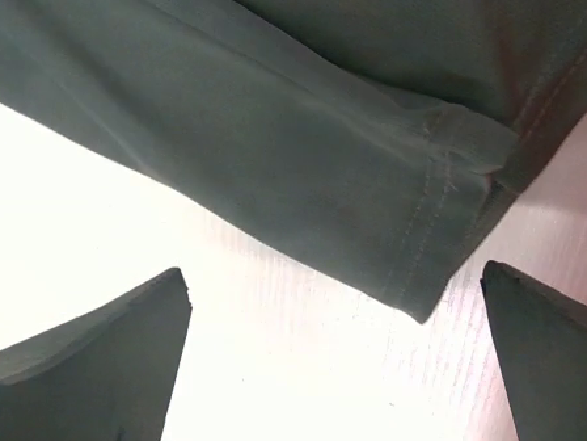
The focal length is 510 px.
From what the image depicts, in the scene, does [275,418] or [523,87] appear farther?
[275,418]

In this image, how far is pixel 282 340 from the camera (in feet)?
0.78

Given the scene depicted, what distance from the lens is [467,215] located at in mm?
165

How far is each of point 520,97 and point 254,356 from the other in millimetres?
169

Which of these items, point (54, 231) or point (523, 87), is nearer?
point (523, 87)

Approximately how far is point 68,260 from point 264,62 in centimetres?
16.6

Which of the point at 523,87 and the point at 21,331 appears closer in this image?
the point at 523,87

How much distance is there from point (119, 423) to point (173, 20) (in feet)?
0.41

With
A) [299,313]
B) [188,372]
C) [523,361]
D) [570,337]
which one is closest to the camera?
[570,337]

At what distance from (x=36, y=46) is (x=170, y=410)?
0.649 ft

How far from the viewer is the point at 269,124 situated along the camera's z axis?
17.6 centimetres

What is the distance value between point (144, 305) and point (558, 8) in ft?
0.42

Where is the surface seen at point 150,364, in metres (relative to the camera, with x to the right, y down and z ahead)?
(-0.033, 0.033, 0.122)

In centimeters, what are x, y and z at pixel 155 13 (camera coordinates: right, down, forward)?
(-4.5, -6.8, 17.2)

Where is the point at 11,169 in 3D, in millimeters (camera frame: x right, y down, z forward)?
(-136, -24, 258)

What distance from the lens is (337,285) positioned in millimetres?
212

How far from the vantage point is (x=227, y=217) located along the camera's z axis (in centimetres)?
20.3

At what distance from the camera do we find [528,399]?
0.11m

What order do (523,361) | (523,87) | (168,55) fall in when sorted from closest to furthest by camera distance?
(523,361) < (523,87) < (168,55)

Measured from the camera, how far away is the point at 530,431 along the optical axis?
11.2cm

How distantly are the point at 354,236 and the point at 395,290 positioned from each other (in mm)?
27

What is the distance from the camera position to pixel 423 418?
22.9cm

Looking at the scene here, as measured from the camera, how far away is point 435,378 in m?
0.21
